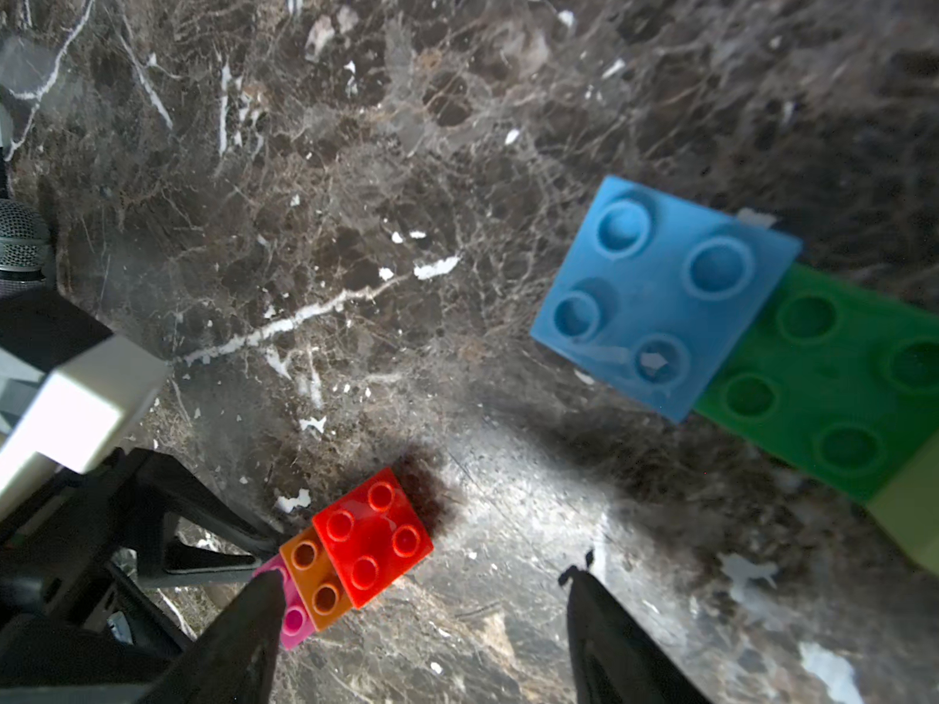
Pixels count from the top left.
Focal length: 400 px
- the long green brick at (846, 375) relative offset (hand frame): Right 7.6 cm / up 5.4 cm / forward 0.1 cm.
- the blue brick at (670, 274) left/right from fingers: Right 4.3 cm.
- TCP to the blue brick at (670, 274) along tool axis: 0.6 cm.
- Wrist-cam up/down from the gripper axis toward the blue brick at (670, 274): Up.
